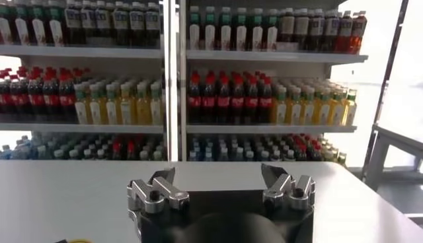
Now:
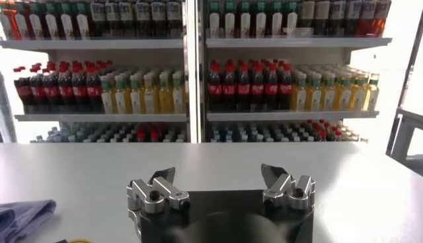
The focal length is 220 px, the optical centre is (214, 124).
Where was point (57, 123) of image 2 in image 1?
[27, 132]
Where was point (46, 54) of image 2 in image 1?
[19, 59]
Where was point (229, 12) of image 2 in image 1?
[210, 24]
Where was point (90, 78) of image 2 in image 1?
[63, 86]
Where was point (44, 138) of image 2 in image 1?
[12, 148]
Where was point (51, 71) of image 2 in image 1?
[21, 78]
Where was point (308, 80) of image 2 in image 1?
[289, 94]
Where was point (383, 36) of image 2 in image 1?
[360, 53]
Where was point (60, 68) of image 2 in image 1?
[31, 74]
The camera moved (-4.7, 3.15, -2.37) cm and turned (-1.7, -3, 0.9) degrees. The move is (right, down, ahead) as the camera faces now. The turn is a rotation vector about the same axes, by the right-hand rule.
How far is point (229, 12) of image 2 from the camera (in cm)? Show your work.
Same point in image 1: (210, 24)
Lens distortion: small
With the camera's turn undone = (210, 24) rotated by (1.7, 3, -0.9) degrees = (220, 16)
Parallax in x = 220 − 229 = -9 px, too small to triangulate
Depth by eye ≈ 102.7 cm
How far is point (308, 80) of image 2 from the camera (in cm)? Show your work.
Same point in image 1: (289, 94)
Lens distortion: small
With the camera's turn undone = (289, 94) rotated by (1.7, 3, -0.9) degrees = (302, 85)
Parallax in x = 302 − 308 = -6 px, too small to triangulate
Depth by eye ≈ 109.3 cm
